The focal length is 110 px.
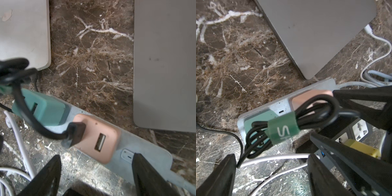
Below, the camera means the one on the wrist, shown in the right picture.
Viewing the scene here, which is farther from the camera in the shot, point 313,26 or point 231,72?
point 313,26

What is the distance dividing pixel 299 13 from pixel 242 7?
0.09m

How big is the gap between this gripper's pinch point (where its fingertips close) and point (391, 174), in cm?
8.8

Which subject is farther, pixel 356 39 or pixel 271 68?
pixel 356 39

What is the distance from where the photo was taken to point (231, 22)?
145mm

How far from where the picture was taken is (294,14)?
178 mm

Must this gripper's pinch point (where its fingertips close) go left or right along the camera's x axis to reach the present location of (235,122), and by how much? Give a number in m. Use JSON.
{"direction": "left", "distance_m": 0.070}

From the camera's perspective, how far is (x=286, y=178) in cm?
20.9

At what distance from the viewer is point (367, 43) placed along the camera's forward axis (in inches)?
11.16

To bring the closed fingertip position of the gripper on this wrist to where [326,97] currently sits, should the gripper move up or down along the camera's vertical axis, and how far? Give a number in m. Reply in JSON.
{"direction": "up", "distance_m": 0.051}

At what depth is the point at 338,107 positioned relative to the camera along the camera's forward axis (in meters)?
0.08

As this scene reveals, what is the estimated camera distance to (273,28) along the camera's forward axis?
165 millimetres

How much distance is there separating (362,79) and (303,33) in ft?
0.51

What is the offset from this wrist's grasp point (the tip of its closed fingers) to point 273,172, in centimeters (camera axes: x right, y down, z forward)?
(-1.7, 7.5, 10.2)

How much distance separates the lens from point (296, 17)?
7.08 inches

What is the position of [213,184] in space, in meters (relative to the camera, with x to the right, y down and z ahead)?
(-0.046, 0.047, 0.055)

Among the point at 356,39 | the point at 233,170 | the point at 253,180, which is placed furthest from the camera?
the point at 356,39

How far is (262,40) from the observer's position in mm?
169

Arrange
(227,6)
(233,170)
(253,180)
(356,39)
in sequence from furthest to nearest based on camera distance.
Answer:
1. (356,39)
2. (253,180)
3. (227,6)
4. (233,170)

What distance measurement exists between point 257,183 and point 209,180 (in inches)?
6.13

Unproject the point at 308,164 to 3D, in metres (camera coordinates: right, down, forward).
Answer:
(0.011, 0.054, 0.099)

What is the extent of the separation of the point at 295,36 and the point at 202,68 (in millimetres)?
149

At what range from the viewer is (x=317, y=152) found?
0.653 feet

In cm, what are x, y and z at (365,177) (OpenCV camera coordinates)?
(5.4, 5.8, 10.0)

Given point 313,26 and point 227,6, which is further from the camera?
point 313,26

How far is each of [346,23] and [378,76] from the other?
147 mm

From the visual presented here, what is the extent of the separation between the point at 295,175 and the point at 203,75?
22.8cm
